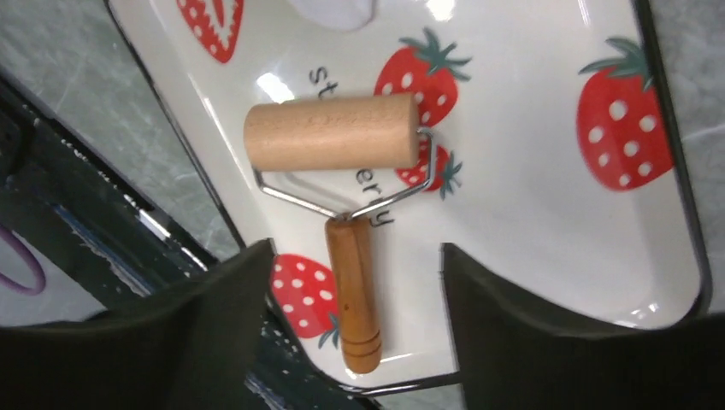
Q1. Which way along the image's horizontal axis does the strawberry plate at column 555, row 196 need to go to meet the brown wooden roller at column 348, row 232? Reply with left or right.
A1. left

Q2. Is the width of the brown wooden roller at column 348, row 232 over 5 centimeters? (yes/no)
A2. no

